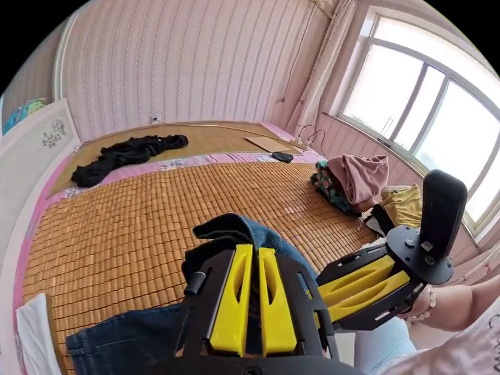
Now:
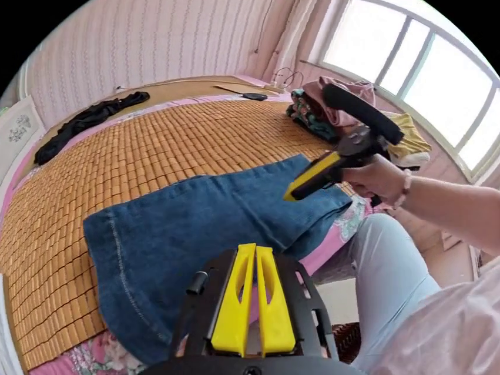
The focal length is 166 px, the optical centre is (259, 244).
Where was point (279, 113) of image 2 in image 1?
[304, 180]
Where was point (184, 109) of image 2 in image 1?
[223, 169]
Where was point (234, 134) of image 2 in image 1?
[269, 209]
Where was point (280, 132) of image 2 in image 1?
[306, 206]
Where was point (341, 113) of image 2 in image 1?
[357, 191]
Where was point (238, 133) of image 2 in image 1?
[272, 207]
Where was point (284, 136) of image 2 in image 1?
[309, 210]
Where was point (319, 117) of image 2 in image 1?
[339, 193]
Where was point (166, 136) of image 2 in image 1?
[212, 202]
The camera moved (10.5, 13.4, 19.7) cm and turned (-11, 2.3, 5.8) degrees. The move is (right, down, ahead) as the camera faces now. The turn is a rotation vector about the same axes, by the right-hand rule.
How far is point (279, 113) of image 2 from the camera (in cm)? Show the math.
Same point in image 1: (304, 180)
Lens distortion: too large to triangulate
Depth ~ 93.2 cm
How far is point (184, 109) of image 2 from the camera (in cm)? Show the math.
Same point in image 1: (223, 169)
Lens distortion: too large to triangulate
Depth ~ 73.5 cm
